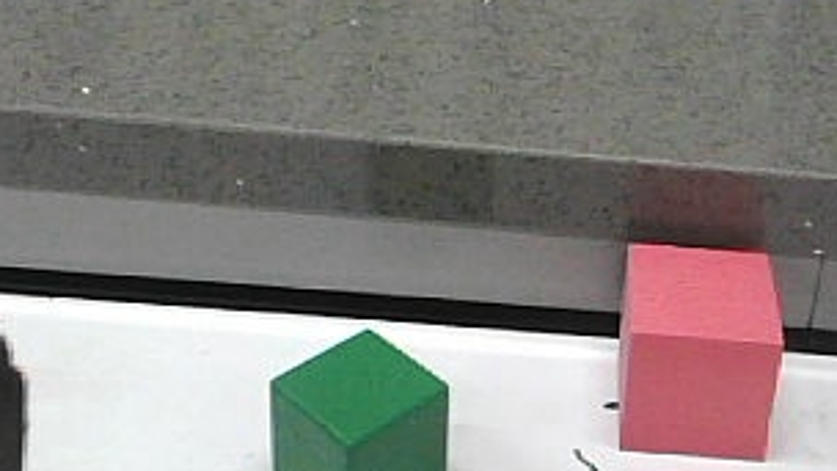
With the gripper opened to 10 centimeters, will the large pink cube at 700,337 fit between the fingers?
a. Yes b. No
a. Yes

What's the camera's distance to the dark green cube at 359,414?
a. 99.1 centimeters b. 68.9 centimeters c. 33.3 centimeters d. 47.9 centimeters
d. 47.9 centimeters

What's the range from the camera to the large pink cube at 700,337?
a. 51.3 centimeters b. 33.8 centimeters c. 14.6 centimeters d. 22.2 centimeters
a. 51.3 centimeters

